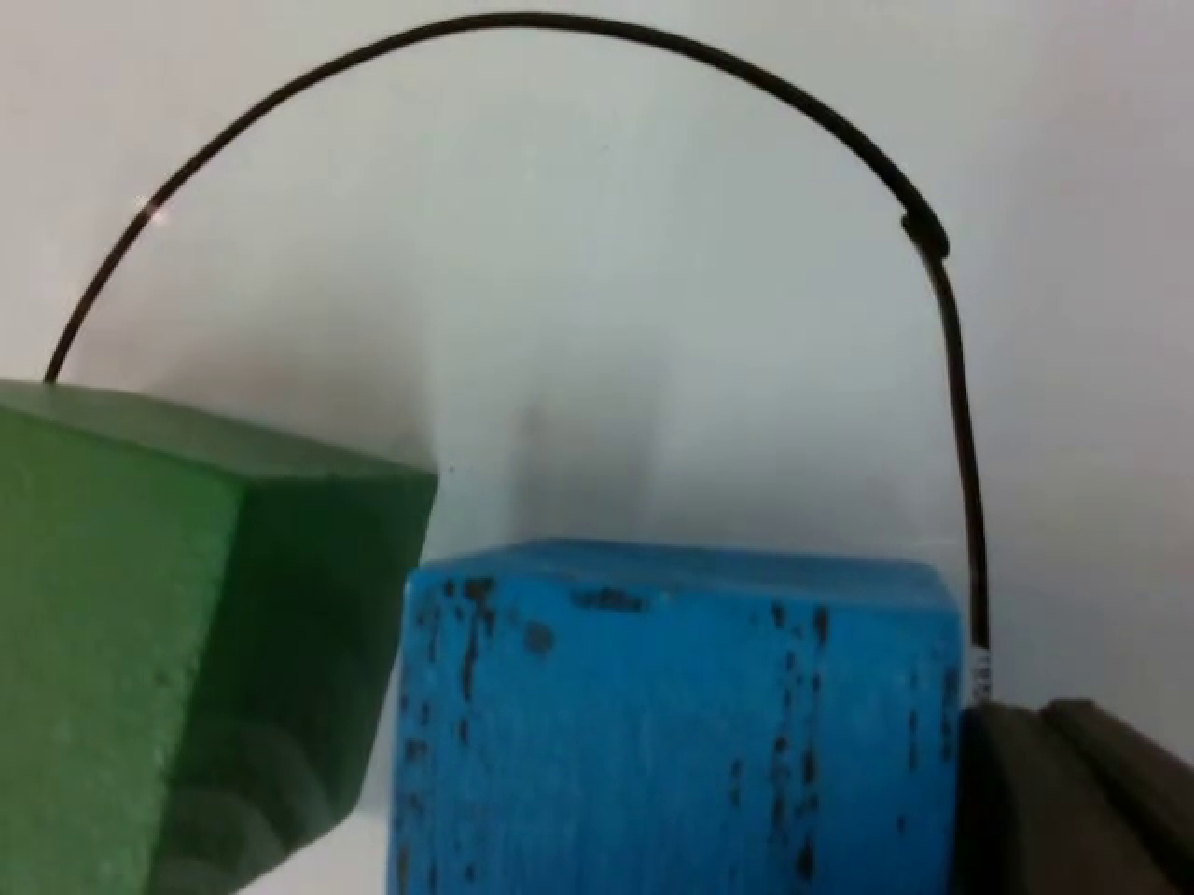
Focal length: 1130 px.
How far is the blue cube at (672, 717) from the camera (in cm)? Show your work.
Actual span ≈ 4.8 cm
Edges: (398, 717), (959, 717)
Apparent span = 959 - 398 = 561 px
Distance from the camera = focal length * actual span / apparent span = 1130 * 4.8 / 561 = 9.7 cm
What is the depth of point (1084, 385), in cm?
13.8
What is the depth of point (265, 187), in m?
0.165
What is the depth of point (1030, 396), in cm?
13.9
